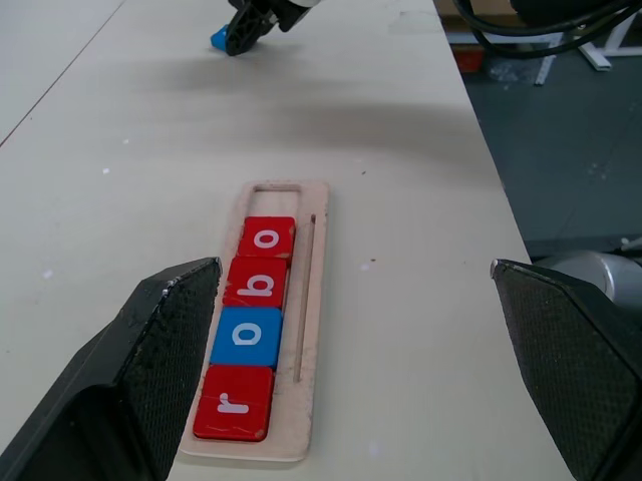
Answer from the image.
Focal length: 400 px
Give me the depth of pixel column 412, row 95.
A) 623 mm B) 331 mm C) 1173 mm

B) 331 mm

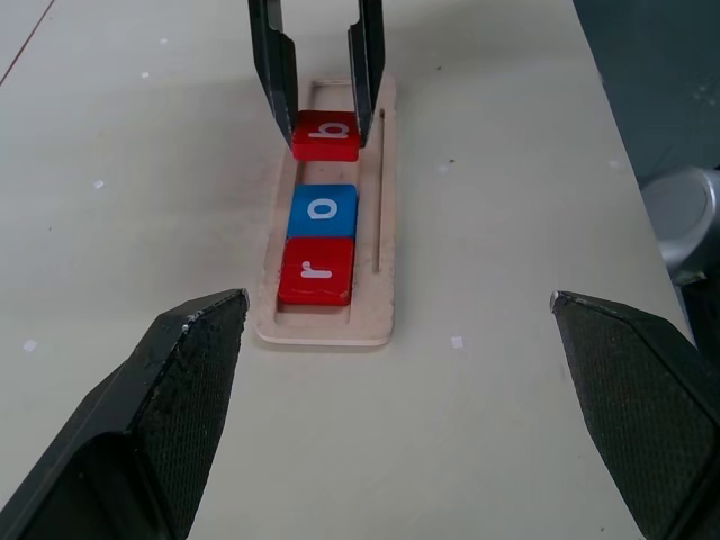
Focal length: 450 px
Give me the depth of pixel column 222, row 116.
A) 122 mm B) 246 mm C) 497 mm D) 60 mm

B) 246 mm

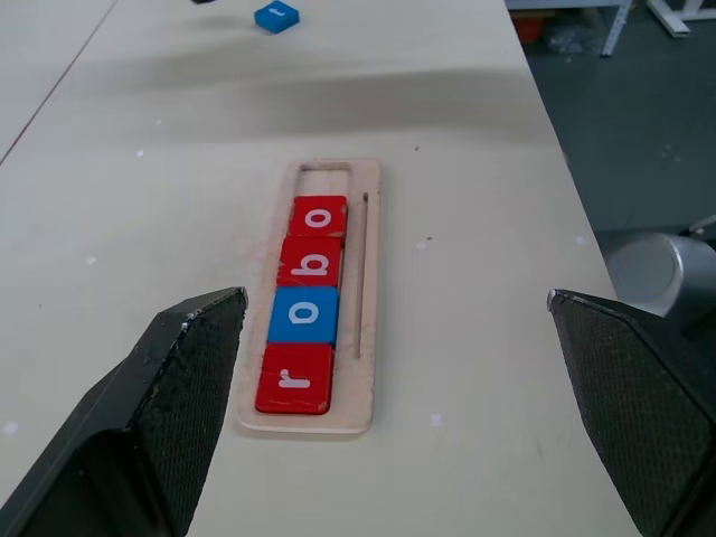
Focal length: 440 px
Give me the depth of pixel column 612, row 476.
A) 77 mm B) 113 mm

A) 77 mm

